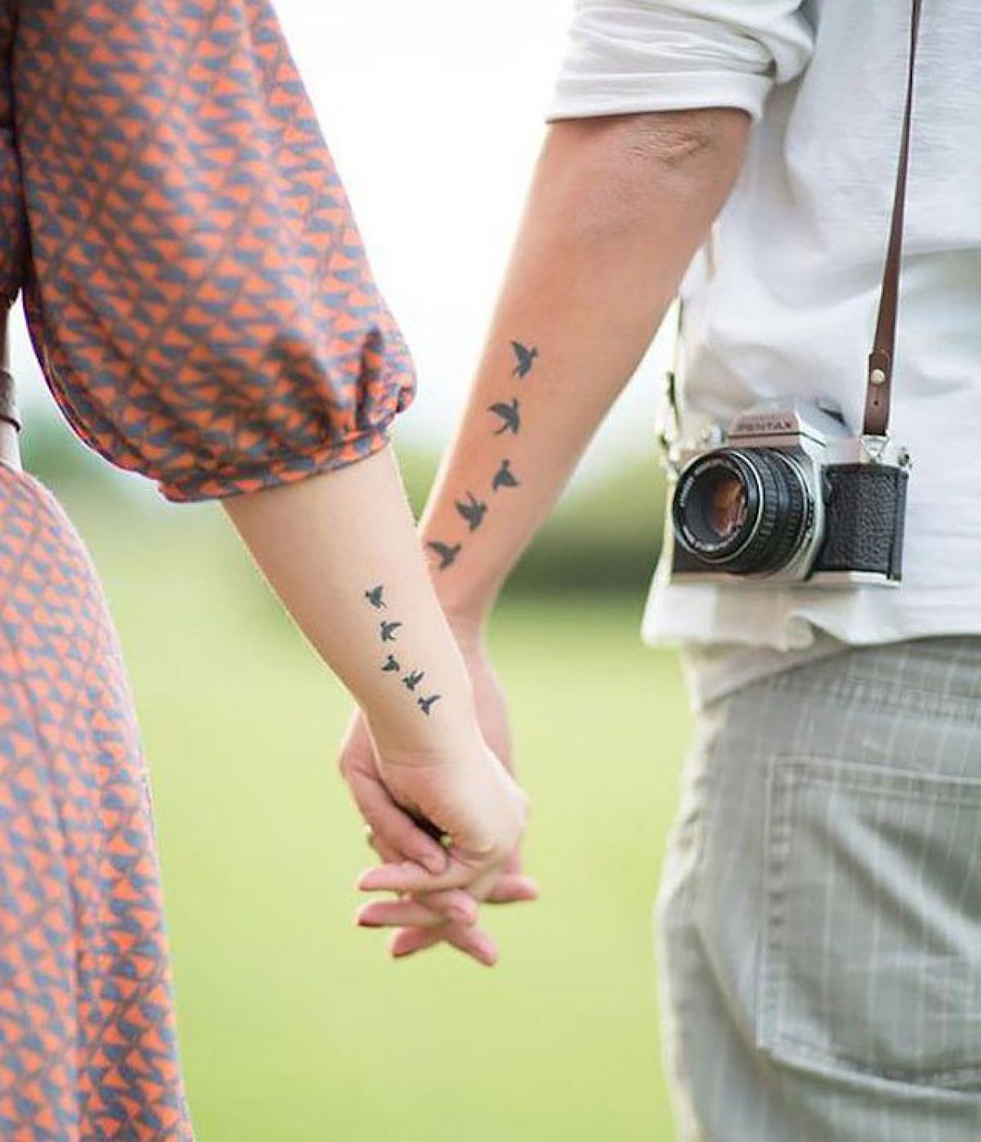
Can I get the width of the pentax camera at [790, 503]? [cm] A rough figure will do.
13 cm

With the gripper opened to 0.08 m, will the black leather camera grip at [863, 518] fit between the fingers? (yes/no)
yes

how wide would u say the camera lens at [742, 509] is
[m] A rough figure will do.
Maybe 0.07 m.

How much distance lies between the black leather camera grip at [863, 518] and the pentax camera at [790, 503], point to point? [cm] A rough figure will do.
I get 5 cm.

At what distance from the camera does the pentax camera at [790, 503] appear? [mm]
Depth: 1852 mm.

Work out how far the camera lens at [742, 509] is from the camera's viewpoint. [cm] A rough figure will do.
Estimated at 185 cm.

